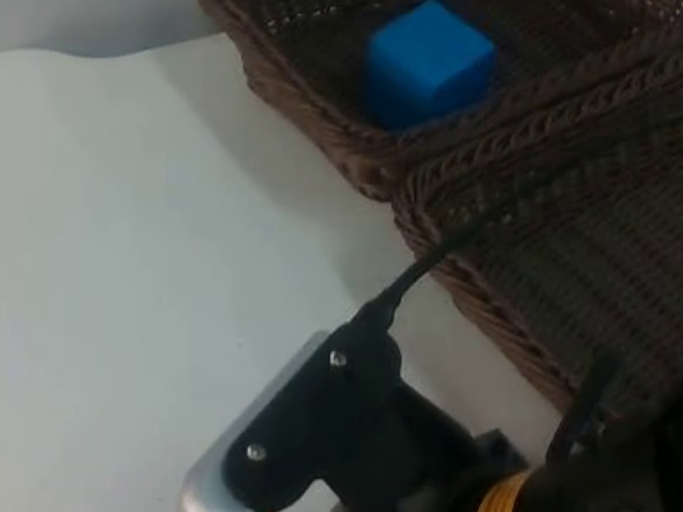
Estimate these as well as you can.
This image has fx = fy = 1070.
**Question:** Give the depth of the surface at [306, 46] relative to the camera. Reply in plain English.
**Answer:** The distance from the camera to the surface at [306, 46] is 0.666 m.

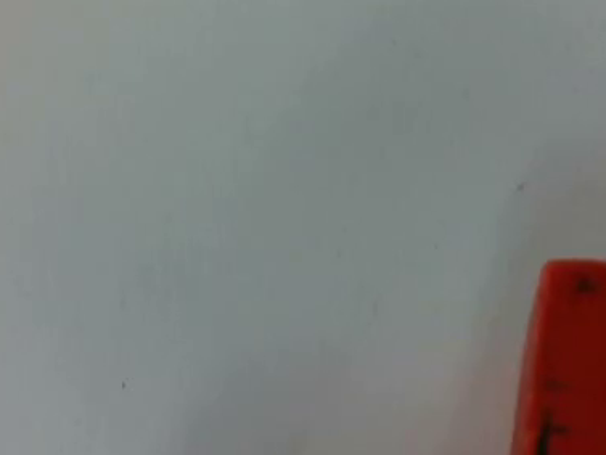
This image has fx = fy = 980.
**Question:** Give the depth of the surface at [569, 393] relative to the camera. Reply in plain English.
**Answer:** The distance from the camera to the surface at [569, 393] is 0.090 m.

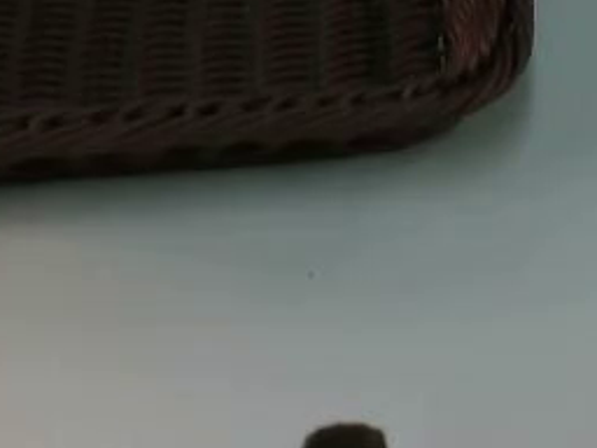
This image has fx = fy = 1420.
**Question:** Give the depth of the surface at [306, 150] relative to the camera. Reply in plain English.
**Answer:** The distance from the camera to the surface at [306, 150] is 0.495 m.

